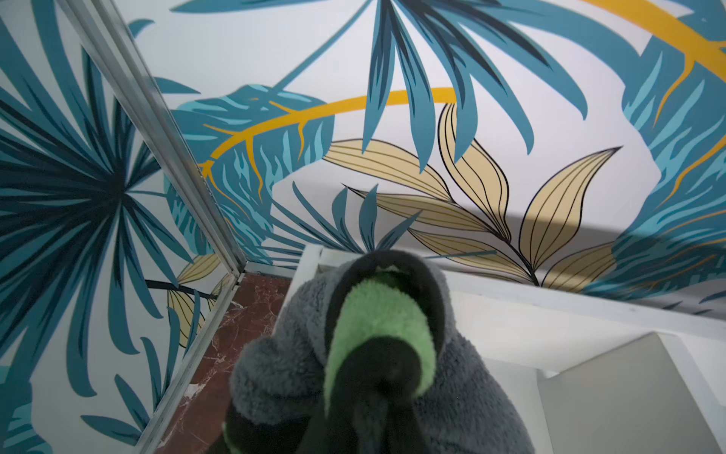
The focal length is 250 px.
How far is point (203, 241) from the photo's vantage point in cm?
49.6

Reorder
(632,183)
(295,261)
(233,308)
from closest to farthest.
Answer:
(632,183) → (233,308) → (295,261)

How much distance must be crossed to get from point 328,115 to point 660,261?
0.54 m

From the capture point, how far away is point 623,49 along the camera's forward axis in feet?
0.76

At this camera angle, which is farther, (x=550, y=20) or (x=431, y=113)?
(x=431, y=113)

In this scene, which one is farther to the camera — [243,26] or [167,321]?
[167,321]

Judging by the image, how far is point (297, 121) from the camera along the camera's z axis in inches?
13.01

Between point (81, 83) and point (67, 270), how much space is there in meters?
0.19

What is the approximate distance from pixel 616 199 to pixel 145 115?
61.9cm

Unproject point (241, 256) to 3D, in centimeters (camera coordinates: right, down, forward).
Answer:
(-27.4, 6.4, 57.7)

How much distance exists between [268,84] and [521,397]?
1.278ft

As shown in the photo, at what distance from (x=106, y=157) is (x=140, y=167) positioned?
4.4 cm

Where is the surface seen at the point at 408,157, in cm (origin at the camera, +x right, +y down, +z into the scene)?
(6.3, -8.6, 34.2)

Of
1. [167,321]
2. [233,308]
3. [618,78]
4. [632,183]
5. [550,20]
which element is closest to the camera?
[550,20]

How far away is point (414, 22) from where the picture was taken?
0.792ft

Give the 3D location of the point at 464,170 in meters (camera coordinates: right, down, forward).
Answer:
(0.138, -0.070, 0.341)

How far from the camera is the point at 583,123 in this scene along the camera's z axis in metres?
0.28

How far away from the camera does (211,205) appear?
0.46 meters

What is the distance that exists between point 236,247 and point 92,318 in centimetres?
25.1

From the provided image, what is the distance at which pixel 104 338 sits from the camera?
0.34 meters

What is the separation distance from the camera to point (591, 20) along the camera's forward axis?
0.727 ft

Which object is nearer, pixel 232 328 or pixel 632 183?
pixel 632 183

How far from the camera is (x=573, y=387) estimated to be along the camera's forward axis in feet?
0.59
